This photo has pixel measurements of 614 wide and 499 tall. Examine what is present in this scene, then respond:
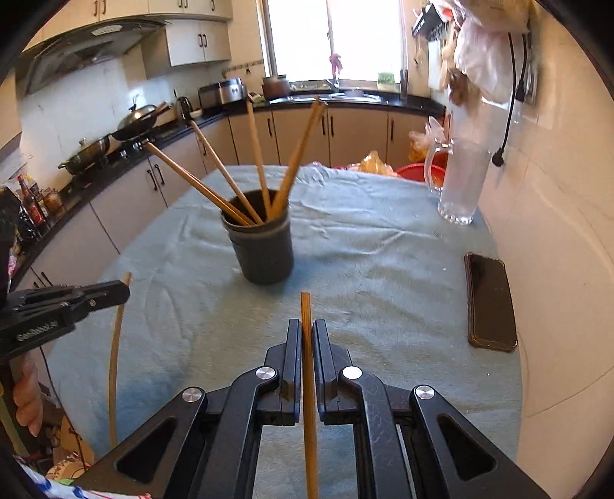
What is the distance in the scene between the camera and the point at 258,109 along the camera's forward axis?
4.262 feet

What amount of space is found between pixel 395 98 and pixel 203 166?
4.643 feet

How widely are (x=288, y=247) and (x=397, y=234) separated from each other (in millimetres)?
185

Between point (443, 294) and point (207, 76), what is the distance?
249.2 cm

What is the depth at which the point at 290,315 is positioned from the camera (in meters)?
0.275

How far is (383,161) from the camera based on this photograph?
1319 mm

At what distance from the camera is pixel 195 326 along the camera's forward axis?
0.888ft

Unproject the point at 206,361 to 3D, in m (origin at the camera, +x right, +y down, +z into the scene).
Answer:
(-0.110, 0.109, 0.237)

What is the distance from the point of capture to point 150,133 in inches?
41.73

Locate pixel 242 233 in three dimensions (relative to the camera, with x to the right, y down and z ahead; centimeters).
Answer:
(-6.5, -3.4, 24.6)

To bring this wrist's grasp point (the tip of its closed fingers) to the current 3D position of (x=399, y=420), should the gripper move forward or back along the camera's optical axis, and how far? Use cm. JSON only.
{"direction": "back", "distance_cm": 6.7}

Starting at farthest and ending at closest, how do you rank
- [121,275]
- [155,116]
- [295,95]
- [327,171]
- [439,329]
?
[295,95] → [155,116] → [327,171] → [121,275] → [439,329]

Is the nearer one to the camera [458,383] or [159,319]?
[458,383]

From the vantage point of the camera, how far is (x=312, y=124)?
0.715ft

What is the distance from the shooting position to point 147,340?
254 millimetres

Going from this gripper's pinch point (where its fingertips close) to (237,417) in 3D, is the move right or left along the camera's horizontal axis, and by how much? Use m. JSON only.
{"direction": "left", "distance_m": 0.020}

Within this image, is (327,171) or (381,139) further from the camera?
(381,139)

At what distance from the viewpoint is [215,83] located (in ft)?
3.879

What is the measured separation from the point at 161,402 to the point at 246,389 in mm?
220

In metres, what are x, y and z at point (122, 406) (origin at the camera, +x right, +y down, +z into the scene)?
(-0.220, 0.172, 0.185)

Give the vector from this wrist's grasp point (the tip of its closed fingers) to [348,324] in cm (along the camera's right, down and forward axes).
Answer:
(5.1, 3.1, 13.0)

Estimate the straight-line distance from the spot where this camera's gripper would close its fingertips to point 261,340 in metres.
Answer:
0.142

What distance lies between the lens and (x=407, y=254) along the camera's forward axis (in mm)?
327

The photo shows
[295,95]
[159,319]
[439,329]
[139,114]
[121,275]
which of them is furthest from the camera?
[295,95]

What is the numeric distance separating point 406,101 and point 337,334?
1649 millimetres

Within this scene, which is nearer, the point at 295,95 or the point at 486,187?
the point at 486,187

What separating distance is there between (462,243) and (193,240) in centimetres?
47.5
